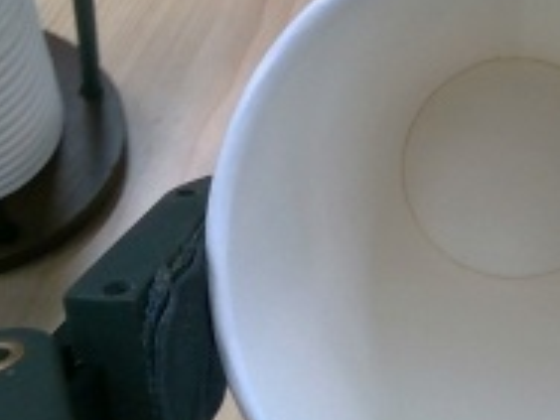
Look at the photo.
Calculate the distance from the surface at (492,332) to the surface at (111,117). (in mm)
194
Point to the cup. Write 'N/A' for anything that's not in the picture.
(516,236)
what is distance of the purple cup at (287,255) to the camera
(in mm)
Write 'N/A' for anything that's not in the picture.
N/A
